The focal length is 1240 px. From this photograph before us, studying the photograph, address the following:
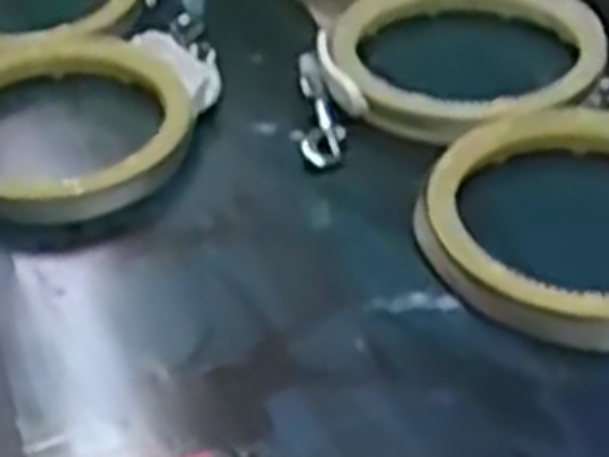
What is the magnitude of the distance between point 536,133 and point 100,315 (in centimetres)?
20.3

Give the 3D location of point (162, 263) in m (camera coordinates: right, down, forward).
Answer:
(-0.058, 0.014, 0.507)

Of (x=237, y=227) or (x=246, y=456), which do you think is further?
(x=237, y=227)

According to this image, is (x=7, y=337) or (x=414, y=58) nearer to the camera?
(x=7, y=337)

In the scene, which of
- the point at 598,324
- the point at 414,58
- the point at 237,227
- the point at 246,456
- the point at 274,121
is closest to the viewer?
the point at 246,456

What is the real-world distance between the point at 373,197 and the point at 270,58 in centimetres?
11.5

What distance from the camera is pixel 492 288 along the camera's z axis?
488mm

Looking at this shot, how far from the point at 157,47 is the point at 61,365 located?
0.198 meters

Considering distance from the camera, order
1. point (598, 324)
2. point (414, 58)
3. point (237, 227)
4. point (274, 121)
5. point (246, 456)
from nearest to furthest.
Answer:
1. point (246, 456)
2. point (598, 324)
3. point (237, 227)
4. point (274, 121)
5. point (414, 58)

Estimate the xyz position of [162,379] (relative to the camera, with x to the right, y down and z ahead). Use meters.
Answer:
(-0.053, 0.057, 0.463)

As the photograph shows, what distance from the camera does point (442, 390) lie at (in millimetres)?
459

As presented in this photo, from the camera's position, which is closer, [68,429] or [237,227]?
[68,429]

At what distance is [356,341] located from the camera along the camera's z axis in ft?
1.552

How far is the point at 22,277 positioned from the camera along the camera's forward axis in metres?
0.505

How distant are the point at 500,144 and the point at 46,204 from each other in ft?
0.642

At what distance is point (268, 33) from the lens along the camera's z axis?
2.103ft

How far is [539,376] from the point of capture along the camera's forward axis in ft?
1.541

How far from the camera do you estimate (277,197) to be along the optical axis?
0.541 m

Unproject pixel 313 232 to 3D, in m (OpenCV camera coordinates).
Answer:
(0.004, 0.002, 0.519)

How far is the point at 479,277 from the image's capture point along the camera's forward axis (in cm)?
49.0

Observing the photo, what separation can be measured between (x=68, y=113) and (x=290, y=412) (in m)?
0.221

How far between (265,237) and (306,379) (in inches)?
3.23

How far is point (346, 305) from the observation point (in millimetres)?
488
